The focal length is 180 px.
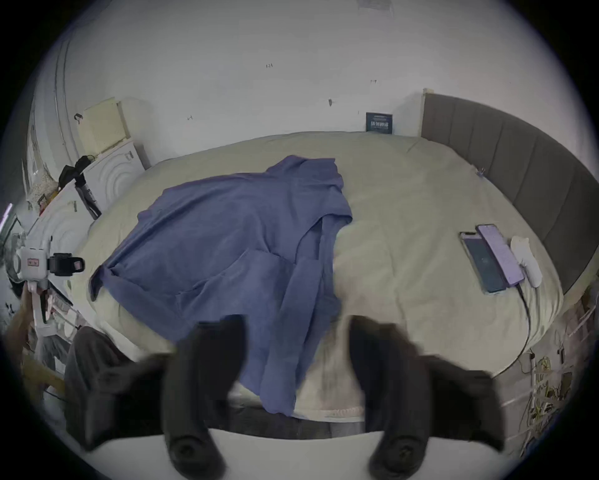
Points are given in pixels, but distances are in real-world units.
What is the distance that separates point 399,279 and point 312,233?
15.9 centimetres

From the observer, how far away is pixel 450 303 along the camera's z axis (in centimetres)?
18.4

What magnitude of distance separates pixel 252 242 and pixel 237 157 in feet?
1.854

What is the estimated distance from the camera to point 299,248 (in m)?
0.285

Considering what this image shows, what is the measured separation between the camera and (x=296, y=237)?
0.984 ft

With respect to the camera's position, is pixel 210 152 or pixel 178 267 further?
pixel 210 152

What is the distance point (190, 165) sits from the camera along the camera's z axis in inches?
30.64

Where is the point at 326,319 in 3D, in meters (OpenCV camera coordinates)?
(0.031, 0.092, 0.191)

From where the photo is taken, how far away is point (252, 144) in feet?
2.829

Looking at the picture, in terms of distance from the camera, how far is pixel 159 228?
14.28 inches

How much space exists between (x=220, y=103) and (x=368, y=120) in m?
0.956

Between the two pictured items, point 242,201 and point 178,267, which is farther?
point 242,201

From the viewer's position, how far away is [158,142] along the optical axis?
1.020m

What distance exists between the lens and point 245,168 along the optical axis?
56.3 cm

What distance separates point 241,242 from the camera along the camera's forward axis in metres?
0.303

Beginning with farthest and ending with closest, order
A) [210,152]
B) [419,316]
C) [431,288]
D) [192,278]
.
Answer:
1. [210,152]
2. [192,278]
3. [431,288]
4. [419,316]

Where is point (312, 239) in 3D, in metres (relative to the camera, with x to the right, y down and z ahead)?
(0.021, -0.001, 0.295)

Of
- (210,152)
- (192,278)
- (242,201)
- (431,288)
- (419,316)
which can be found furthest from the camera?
(210,152)

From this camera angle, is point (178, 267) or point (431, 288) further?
point (178, 267)

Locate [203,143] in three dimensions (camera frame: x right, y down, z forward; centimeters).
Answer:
(-70.9, -71.1, 105.4)

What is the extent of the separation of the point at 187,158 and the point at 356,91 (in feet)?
3.755

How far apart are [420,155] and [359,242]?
538 millimetres

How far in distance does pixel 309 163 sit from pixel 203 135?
1065 millimetres
